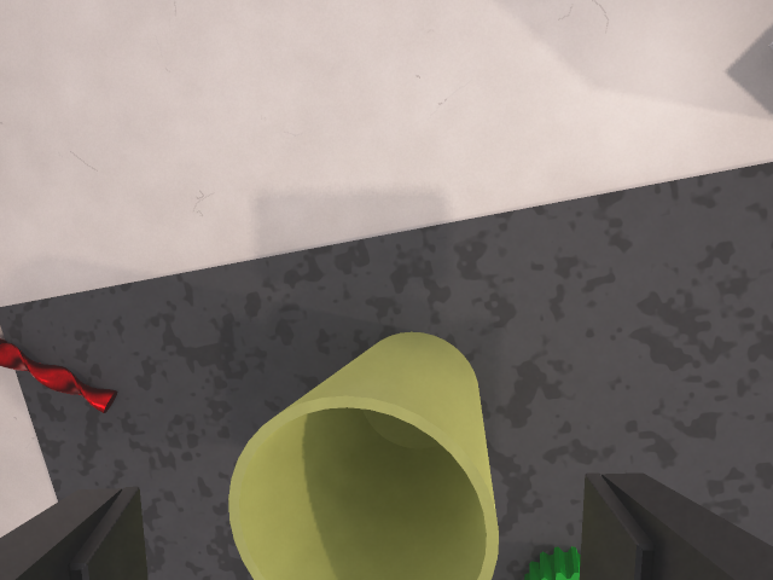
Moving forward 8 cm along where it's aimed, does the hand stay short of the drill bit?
Yes
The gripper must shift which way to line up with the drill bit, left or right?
Left, as far as I can tell.
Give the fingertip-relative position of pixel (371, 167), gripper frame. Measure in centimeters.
Shift 0 cm right, 5 cm up and 16 cm forward.
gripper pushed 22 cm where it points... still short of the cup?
No
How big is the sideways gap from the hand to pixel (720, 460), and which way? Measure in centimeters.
For pixel (720, 460): 13 cm right.
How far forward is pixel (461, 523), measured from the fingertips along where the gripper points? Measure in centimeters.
Estimated 9 cm.
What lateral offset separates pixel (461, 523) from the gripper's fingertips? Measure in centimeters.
Roughly 3 cm right for pixel (461, 523).
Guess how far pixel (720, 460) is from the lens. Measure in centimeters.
I'd say 23 cm.
